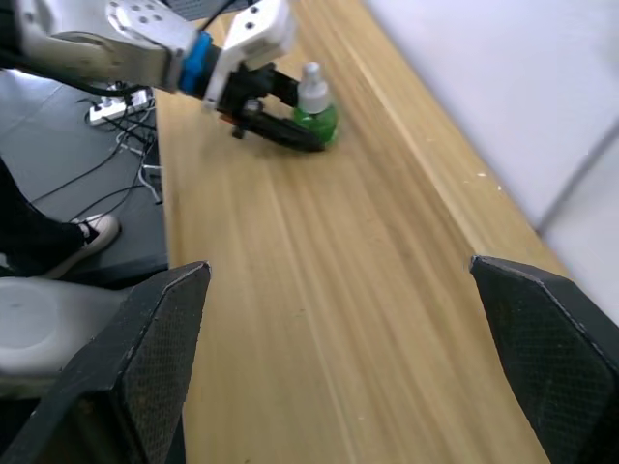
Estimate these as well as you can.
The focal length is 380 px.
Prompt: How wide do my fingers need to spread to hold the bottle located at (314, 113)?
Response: I'd say 3.4 cm.

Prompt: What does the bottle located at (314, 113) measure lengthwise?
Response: I make the bottle located at (314, 113) about 6.4 cm.

